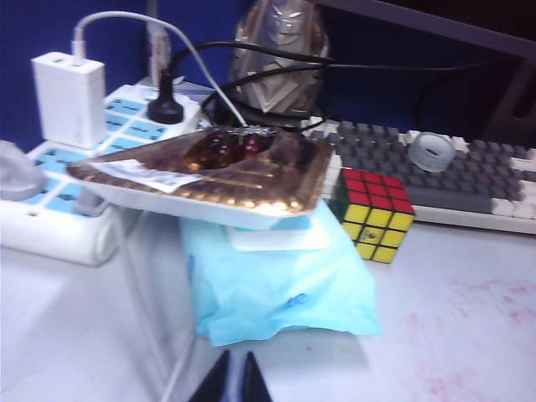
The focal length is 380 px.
Prompt: If a reach ended at the puzzle cube at (371, 205) instead of the blue pack, which way must the arm go to fix it, left or right?
Response: left

Prompt: Interpolating halfway from the puzzle cube at (371, 205) toward the blue pack, is the new point to the right or left of where you started?
Response: left

Prompt: Measuring distance in pixels from the image's bottom edge, which of the blue pack or the puzzle cube at (371, 205) is closer?
Response: the blue pack

Prompt: If the power strip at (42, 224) were moved to the opposite side of the gripper, would it then be to the right of the gripper from the camera's view?
Response: yes

